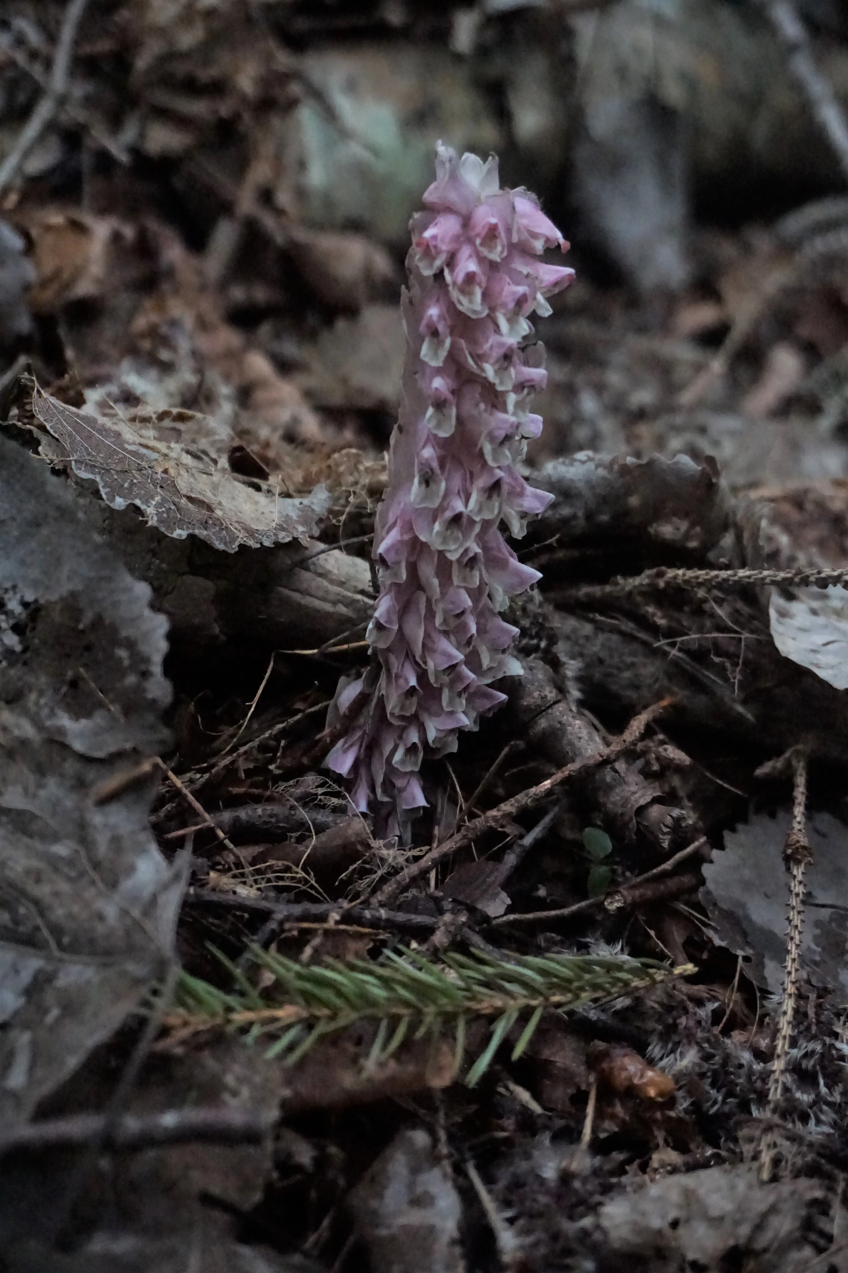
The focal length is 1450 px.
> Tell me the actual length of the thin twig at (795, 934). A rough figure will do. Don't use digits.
Eight centimetres
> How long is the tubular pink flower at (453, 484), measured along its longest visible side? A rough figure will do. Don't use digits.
Twelve centimetres
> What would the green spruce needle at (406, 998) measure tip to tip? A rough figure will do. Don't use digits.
Eight centimetres
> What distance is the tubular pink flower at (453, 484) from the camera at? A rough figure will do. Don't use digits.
Twenty-five centimetres
